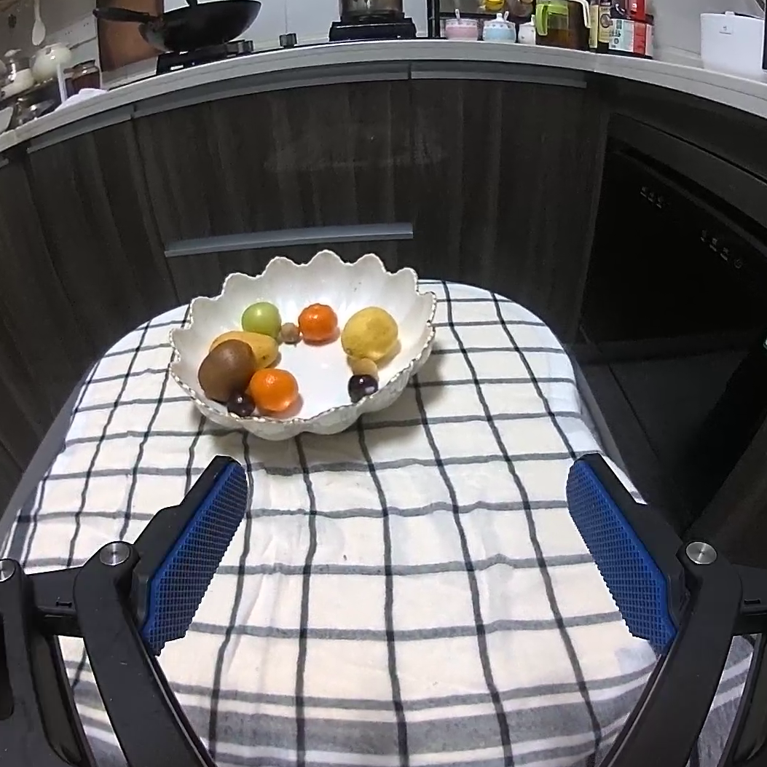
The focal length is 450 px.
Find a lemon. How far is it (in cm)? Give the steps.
Location: (372, 331)
Endpoints: (343, 328), (397, 339)
Span in the image = sqrt((397 - 343)^2 + (339 - 328)^2) = 55 px
True span: about 5.7 cm
Distance from the camera = focal length * true span / span in the image = 450 * 5.7 / 55 = 46.6 cm
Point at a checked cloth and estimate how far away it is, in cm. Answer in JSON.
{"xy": [408, 607], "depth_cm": 27.3}
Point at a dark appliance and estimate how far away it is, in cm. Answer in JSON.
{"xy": [709, 269], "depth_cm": 52.5}
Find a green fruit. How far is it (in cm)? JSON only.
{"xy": [259, 317], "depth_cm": 49.5}
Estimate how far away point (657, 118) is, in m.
0.592
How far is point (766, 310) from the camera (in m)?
0.407
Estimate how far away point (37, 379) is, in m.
0.871
